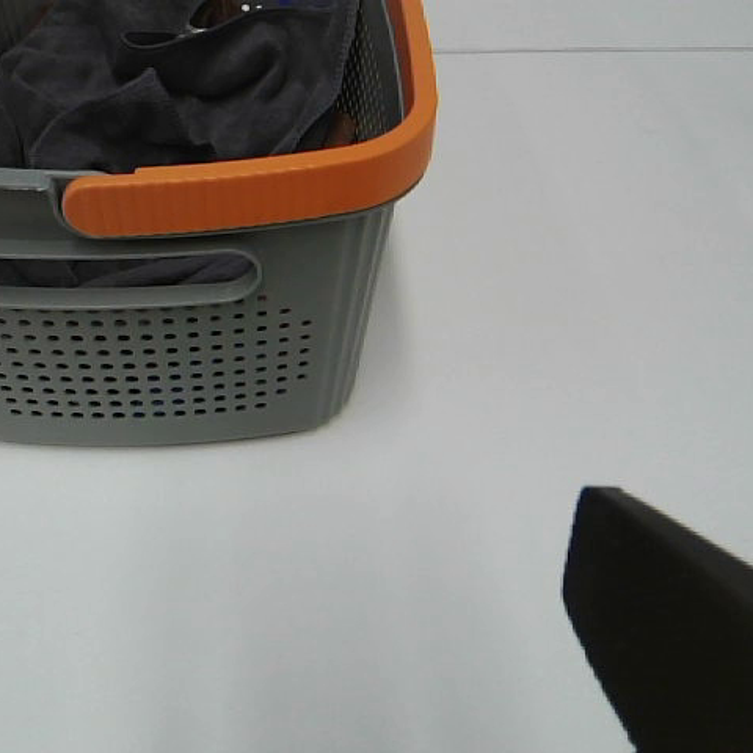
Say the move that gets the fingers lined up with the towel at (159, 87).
left: 2.1 inches, then up: 2.0 inches
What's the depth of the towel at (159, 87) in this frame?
17.5 inches
